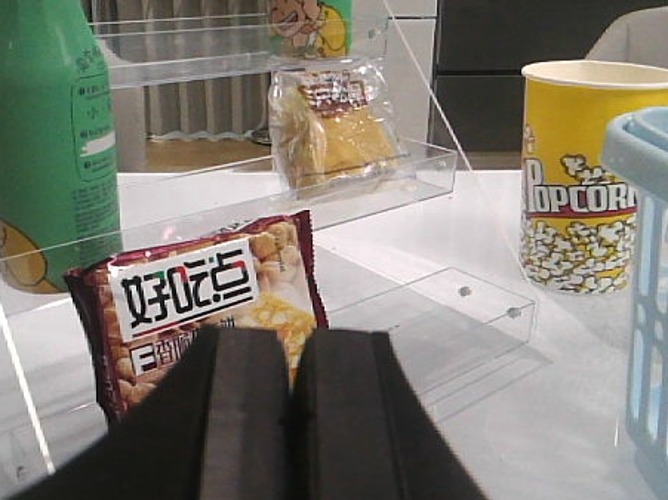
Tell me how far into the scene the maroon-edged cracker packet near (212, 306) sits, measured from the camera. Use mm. 373 millimetres
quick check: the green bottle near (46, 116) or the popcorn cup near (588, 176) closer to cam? the green bottle
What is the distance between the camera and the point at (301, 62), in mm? 528 millimetres
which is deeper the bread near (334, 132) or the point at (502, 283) the point at (502, 283)
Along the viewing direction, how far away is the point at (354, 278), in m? 0.640 metres
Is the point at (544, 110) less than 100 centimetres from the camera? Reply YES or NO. YES
